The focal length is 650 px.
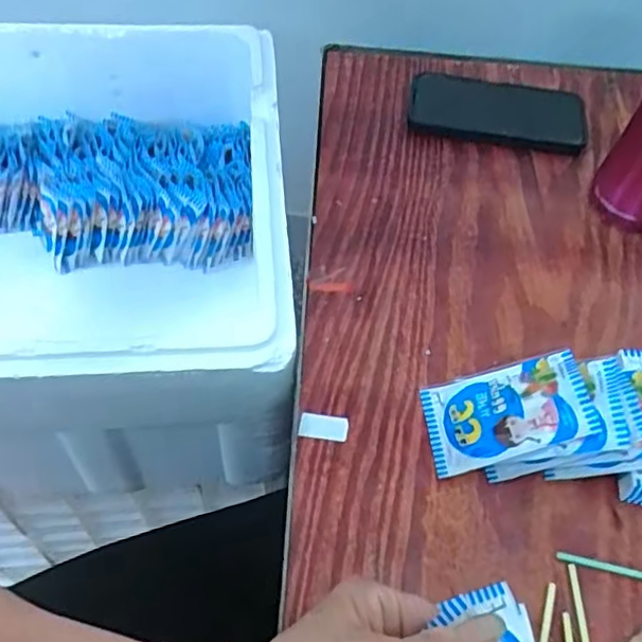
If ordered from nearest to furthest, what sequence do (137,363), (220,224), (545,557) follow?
(545,557) < (137,363) < (220,224)

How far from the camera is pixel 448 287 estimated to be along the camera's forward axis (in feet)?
1.698

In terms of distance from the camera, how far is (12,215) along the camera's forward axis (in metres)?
0.763

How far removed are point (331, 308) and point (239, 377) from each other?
0.305 feet

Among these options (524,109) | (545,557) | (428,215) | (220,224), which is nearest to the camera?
(545,557)

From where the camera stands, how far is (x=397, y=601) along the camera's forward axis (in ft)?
0.996

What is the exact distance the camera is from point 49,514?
73.1 centimetres

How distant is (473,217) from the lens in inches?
22.08

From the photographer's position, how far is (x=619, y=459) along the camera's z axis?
1.340ft

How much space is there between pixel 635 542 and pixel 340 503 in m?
0.185

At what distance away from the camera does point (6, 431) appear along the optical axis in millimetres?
495

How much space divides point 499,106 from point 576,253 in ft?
0.598

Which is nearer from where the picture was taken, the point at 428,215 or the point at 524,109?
the point at 428,215

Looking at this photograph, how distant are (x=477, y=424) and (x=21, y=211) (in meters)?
0.592

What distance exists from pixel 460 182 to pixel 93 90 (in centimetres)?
41.1

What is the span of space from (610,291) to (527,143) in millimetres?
175

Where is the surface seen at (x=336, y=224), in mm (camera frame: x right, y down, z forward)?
(13, -83, 555)

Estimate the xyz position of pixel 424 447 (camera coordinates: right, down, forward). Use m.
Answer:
(0.069, 0.085, 0.436)

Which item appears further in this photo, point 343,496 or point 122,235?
point 122,235

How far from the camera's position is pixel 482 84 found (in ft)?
2.163

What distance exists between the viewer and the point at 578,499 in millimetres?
420

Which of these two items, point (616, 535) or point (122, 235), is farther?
point (122, 235)

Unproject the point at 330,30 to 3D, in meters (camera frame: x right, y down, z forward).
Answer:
(0.012, -0.388, 0.869)
